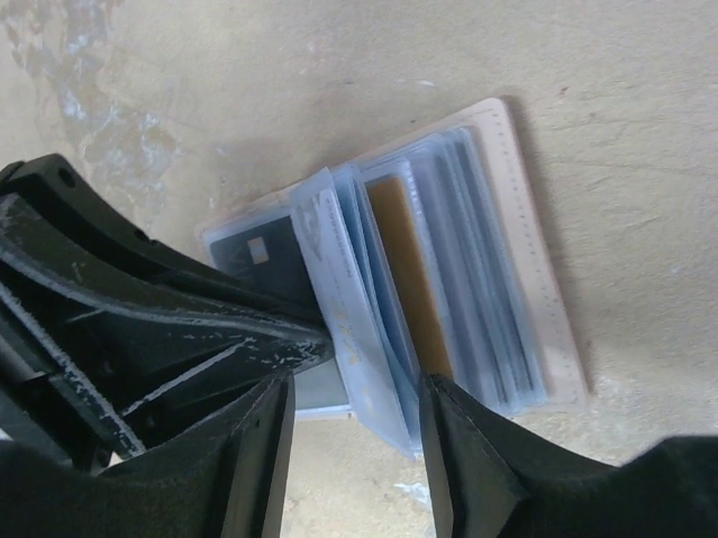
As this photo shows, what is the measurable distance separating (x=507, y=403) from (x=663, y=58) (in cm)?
11.4

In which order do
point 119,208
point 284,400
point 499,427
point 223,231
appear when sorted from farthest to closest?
point 119,208 → point 223,231 → point 284,400 → point 499,427

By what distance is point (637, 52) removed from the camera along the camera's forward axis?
0.134 m

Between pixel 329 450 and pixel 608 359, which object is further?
pixel 329 450

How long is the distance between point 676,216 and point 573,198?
0.093 feet

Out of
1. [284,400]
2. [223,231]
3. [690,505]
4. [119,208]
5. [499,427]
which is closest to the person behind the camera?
[690,505]

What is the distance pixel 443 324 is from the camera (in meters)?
0.162

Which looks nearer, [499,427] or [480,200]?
[499,427]

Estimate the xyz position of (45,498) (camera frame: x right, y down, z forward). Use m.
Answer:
(-0.026, 0.019, 0.040)

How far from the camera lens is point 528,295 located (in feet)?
0.539

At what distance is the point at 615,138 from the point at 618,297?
48 mm

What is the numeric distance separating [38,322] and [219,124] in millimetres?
120

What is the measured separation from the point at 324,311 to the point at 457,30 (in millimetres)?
110

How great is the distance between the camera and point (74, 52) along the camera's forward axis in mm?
269

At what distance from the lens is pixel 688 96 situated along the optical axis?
5.12 inches

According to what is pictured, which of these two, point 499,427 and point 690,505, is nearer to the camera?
point 690,505

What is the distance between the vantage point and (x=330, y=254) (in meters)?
0.167

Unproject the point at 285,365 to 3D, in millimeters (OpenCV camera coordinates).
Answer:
(-28, 38, 190)

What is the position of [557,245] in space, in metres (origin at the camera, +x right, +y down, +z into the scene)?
(0.064, -0.008, 0.156)

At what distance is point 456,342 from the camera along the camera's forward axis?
163mm

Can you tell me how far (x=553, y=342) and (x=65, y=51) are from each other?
0.294 m

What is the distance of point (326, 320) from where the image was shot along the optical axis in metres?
0.192

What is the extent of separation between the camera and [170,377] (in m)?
0.176
